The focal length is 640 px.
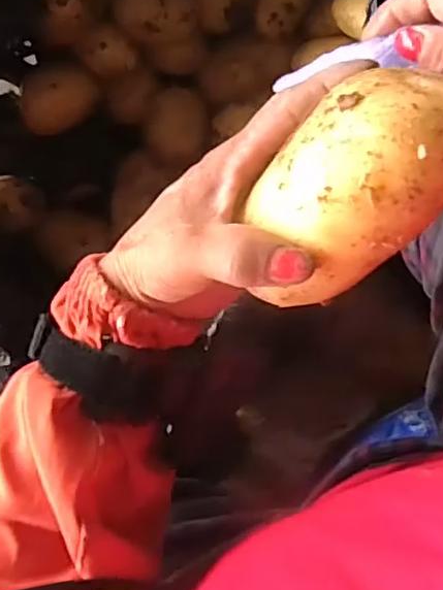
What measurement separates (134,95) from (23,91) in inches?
4.57

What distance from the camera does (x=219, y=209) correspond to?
25.6 cm

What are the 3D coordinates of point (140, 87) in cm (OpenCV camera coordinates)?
(-8.9, -23.1, 69.1)

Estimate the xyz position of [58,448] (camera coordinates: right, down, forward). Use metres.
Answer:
(-0.065, 0.060, 0.275)

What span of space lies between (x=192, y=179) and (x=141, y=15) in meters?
0.40

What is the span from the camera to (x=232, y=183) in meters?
0.26

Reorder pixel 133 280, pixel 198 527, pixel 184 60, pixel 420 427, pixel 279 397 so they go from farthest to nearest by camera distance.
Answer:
1. pixel 184 60
2. pixel 279 397
3. pixel 420 427
4. pixel 198 527
5. pixel 133 280

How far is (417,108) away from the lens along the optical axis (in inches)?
7.99

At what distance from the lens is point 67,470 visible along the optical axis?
0.27m

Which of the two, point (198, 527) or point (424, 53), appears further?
point (198, 527)

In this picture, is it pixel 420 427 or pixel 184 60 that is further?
pixel 184 60

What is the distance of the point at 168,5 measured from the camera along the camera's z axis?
597 millimetres

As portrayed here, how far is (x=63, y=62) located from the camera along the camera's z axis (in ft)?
2.06

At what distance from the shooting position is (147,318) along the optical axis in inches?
11.26

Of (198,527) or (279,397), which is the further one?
(279,397)

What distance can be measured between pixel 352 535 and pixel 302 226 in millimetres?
125

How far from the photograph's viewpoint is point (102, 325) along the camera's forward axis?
0.28 metres

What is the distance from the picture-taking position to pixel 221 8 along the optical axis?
625 millimetres

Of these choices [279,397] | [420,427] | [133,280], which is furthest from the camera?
[279,397]

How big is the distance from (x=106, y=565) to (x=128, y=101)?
1.724 feet

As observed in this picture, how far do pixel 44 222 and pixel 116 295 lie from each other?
48.7 centimetres

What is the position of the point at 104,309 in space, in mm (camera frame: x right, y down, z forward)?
(-50, 5, 283)
